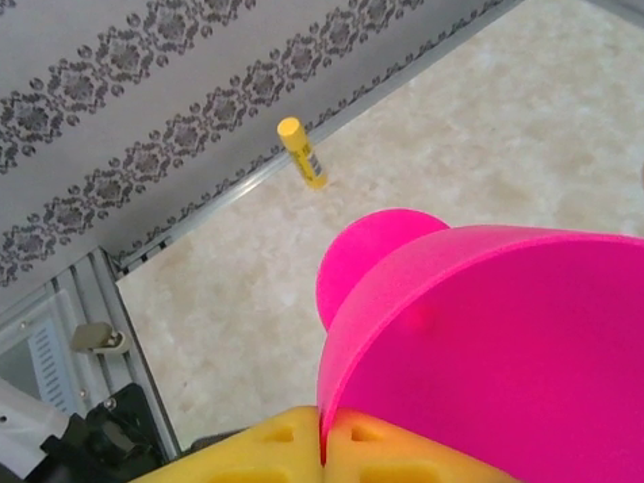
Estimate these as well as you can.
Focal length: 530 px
Find the real distance, not the image one, between pixel <430, 123> and pixel <613, 265>. (in cm) Number only.

56.8

What's the distance to pixel <210, 334> from the camera position, in cm? Number only.

59.9

I need the actual distance from pixel <524, 462> to pixel <333, 30>, not the on-screen one. (in cm) Number only.

64.0

Is pixel <333, 30> set back farther from the camera than pixel <613, 265>?

Yes

Compare pixel <636, 322> with pixel <18, 380>: which one is closer to the camera?

pixel <636, 322>

Could you work out the distance between pixel <210, 334> and pixel <18, 380>, in cm? Number only.

26.2

Is the distance from the camera to pixel <430, 123> smaller than the distance from the camera to pixel <524, 462>?

No

